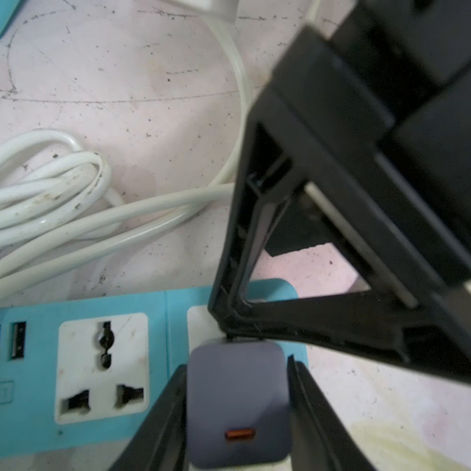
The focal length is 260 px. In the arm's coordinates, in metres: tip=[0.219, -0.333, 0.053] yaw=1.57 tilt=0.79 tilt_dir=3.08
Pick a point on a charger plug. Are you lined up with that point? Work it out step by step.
Charger plug: at (239, 403)
Spot straight below the gripper: (241, 378)
Gap right in the image ≈ -0.002 m
Gap up in the image ≈ -0.001 m
Image right, in the arm's axes = (cos(yaw), sin(yaw)) = (cos(1.57), sin(1.57)) = (0.001, 1.000)
Image up, in the arm's axes = (-sin(yaw), cos(yaw)) = (-1.000, 0.001)
Move = gap right × image right + gap up × image up = -0.002 × (0.001, 1.000) + (-0.001) × (-1.000, 0.001) = (0.001, -0.002) m
Target = tip + move = (0.219, -0.333) + (0.001, -0.002) = (0.220, -0.335) m
Length of the move = √(0.001² + (-0.002)²) = 0.002 m
Lined up (within 0.02 m)? 0.002 < 0.02, so yes
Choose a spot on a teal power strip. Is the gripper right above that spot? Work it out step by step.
Teal power strip: at (32, 416)
Spot straight below the gripper: (241, 378)
Gap right in the image ≈ -0.076 m
Gap up in the image ≈ -0.012 m
Image right, in the arm's axes = (cos(yaw), sin(yaw)) = (cos(1.57), sin(1.57)) = (0.001, 1.000)
Image up, in the arm's axes = (-sin(yaw), cos(yaw)) = (-1.000, 0.001)
Move = gap right × image right + gap up × image up = -0.076 × (0.001, 1.000) + (-0.012) × (-1.000, 0.001) = (0.012, -0.076) m
Target = tip + move = (0.219, -0.333) + (0.012, -0.076) = (0.231, -0.409) m
Length of the move = √(0.012² + (-0.076)²) = 0.077 m
Lined up (within 0.02 m)? 0.077 ≥ 0.02, so no
